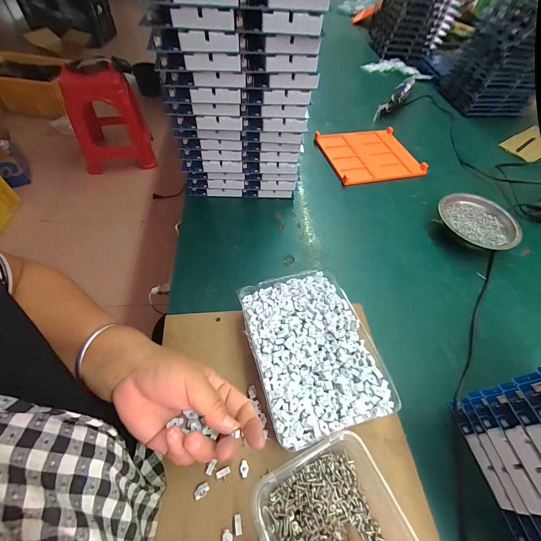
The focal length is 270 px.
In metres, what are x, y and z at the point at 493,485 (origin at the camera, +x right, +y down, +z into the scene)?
(0.221, 0.213, 0.268)

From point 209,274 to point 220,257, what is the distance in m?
0.03

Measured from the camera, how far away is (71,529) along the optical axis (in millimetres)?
148

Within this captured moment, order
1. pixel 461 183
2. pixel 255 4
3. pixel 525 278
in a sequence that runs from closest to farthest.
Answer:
pixel 255 4, pixel 525 278, pixel 461 183

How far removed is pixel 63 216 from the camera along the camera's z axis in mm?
1624

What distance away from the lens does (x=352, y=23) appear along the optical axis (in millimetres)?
1125

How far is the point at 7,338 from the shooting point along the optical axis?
0.576 feet

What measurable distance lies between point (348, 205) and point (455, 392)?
33.1 centimetres

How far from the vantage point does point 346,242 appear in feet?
1.44

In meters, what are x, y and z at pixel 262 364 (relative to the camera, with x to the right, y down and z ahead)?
(-0.008, 0.099, 0.284)

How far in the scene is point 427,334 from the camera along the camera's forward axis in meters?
0.37

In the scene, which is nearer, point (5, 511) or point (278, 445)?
point (5, 511)

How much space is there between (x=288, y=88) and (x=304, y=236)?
0.21 meters

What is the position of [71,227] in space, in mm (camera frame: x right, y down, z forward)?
(-1195, -261, 1629)

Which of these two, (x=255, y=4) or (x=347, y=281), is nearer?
(x=255, y=4)

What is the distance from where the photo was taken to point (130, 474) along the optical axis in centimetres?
20.0

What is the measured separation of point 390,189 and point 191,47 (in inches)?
16.39

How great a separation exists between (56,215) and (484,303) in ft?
6.73

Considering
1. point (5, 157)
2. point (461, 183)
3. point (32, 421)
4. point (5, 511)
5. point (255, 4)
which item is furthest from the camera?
point (5, 157)

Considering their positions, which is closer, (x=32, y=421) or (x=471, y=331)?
(x=32, y=421)

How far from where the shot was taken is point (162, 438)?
231 mm

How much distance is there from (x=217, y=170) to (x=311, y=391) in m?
0.36

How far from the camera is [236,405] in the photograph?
24.9 centimetres
